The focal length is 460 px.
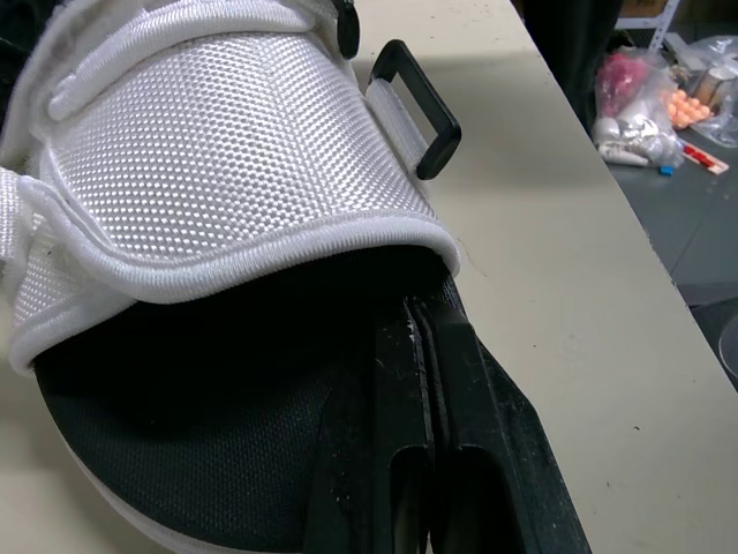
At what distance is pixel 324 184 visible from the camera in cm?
8.0

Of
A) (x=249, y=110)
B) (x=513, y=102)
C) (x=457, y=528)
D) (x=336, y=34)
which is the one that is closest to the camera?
(x=457, y=528)

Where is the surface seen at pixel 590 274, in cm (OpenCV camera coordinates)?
(6.2, 0.0, 12.8)

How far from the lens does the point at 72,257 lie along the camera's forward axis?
0.288 ft

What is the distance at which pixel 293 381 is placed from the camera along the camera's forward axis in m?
0.09

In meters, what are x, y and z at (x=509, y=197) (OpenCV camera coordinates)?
(0.044, -0.025, 0.147)

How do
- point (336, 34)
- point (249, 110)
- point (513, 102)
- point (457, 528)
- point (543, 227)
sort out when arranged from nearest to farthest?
point (457, 528), point (249, 110), point (336, 34), point (543, 227), point (513, 102)

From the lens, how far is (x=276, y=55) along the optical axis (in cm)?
9.4

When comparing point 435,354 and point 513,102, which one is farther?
point 513,102

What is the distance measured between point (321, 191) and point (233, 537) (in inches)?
2.53

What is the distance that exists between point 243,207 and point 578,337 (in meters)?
0.09

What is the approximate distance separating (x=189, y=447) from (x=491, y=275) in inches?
3.40

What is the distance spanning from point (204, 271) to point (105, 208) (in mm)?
25

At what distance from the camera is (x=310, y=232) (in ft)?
0.25

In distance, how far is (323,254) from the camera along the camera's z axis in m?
0.08

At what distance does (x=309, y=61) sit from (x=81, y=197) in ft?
0.18

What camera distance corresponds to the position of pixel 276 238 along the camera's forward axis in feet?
0.24

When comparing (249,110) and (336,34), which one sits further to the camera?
(336,34)

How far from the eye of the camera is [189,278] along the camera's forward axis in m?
0.07

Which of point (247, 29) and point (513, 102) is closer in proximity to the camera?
point (247, 29)

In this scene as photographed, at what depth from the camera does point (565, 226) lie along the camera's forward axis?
5.48 inches

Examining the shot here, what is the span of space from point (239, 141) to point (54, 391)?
67mm

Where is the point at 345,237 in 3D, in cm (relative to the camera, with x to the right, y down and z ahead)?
(-0.4, -0.6, 7.6)
